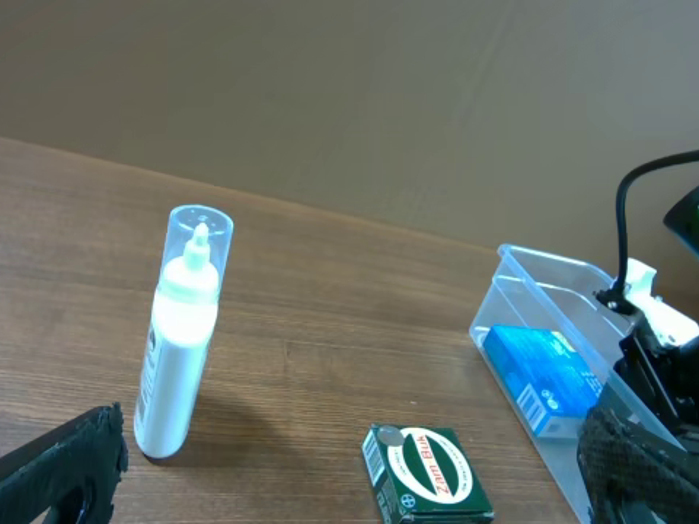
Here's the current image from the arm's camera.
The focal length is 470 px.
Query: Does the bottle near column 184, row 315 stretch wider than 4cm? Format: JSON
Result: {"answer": false}
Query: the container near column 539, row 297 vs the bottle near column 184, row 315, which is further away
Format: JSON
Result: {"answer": "container"}
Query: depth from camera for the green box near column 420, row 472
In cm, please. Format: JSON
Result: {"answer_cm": 28.1}
